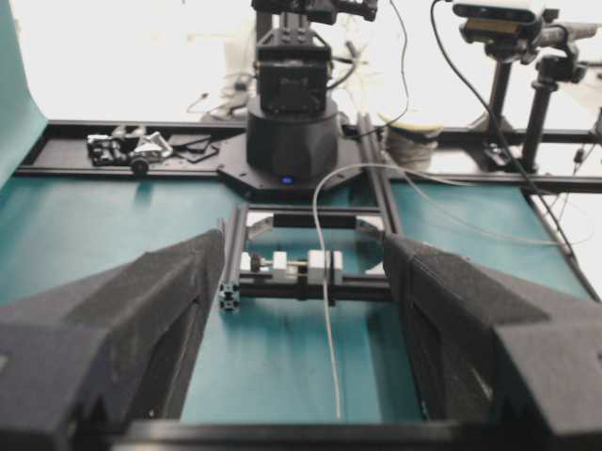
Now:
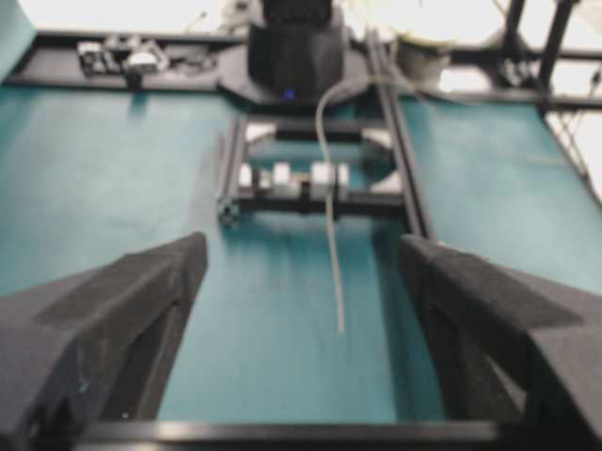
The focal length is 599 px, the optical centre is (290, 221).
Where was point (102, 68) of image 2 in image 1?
[109, 156]
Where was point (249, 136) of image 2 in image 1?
[249, 221]
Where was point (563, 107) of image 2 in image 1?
[548, 189]
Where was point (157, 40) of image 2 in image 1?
[162, 130]
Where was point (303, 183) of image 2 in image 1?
[300, 267]
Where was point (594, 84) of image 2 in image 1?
[578, 163]
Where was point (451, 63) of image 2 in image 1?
[438, 147]
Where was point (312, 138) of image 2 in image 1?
[309, 224]
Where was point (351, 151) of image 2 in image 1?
[346, 235]
